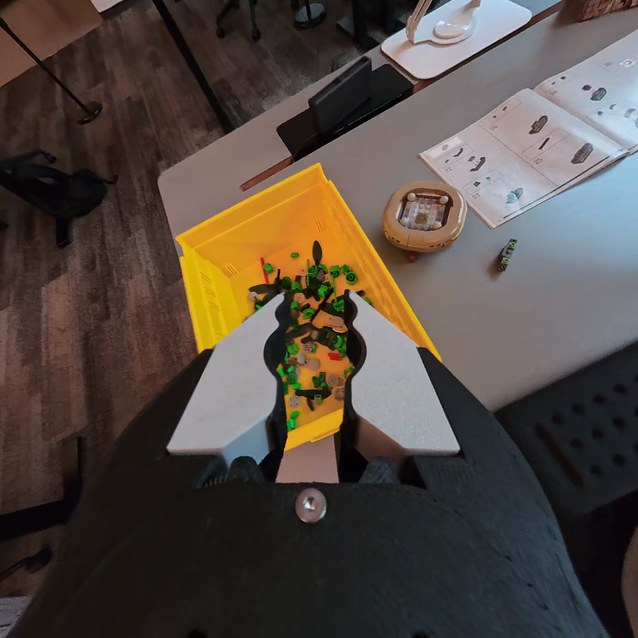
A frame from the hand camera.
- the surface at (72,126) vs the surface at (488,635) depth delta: 225 cm
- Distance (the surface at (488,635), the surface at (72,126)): 353 cm
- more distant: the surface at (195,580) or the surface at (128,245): The surface at (128,245)
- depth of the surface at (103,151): 203 cm
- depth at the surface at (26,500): 120 cm
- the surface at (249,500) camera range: 5 cm
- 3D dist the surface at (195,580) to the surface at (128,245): 199 cm
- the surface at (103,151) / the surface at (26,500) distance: 226 cm
